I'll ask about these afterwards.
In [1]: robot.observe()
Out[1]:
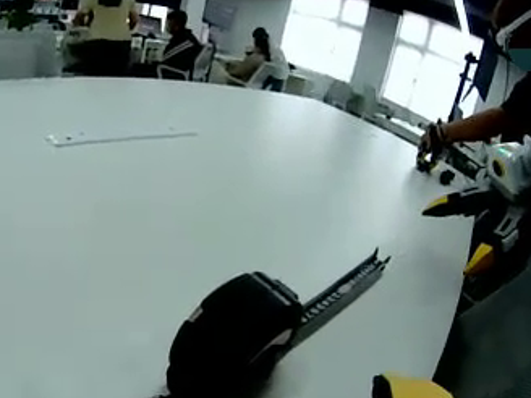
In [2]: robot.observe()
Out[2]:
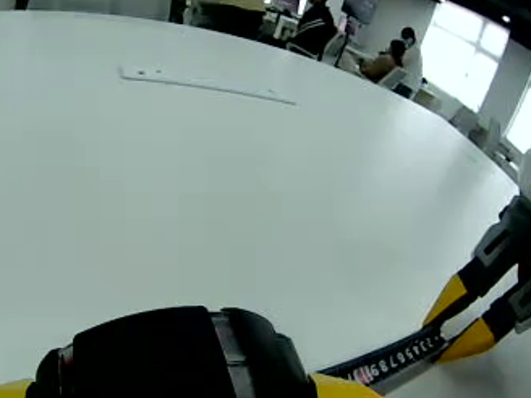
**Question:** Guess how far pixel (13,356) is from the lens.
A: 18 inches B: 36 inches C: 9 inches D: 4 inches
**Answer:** D

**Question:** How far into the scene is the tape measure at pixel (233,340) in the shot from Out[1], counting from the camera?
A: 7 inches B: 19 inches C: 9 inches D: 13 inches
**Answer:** A

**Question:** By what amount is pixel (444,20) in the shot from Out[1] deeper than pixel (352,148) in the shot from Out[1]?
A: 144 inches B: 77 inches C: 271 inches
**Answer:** A

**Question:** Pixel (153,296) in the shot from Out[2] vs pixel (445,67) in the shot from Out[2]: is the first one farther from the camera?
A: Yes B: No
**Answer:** B

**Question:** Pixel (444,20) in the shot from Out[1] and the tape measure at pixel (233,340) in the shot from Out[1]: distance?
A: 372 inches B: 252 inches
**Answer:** B

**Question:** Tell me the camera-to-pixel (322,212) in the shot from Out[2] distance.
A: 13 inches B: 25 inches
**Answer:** A

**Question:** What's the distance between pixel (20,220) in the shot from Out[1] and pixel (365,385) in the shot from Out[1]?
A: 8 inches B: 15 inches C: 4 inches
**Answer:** B

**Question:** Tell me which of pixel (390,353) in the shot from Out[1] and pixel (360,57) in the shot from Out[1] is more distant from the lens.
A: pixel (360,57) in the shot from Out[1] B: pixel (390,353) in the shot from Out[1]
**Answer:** A

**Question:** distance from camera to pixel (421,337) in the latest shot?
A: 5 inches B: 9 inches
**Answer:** B

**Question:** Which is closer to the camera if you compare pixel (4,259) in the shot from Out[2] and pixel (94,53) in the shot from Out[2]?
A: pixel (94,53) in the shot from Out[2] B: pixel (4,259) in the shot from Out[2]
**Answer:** B

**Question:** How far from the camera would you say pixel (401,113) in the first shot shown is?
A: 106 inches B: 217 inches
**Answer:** B

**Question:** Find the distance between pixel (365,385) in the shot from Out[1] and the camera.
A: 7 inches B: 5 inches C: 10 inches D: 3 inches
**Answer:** C

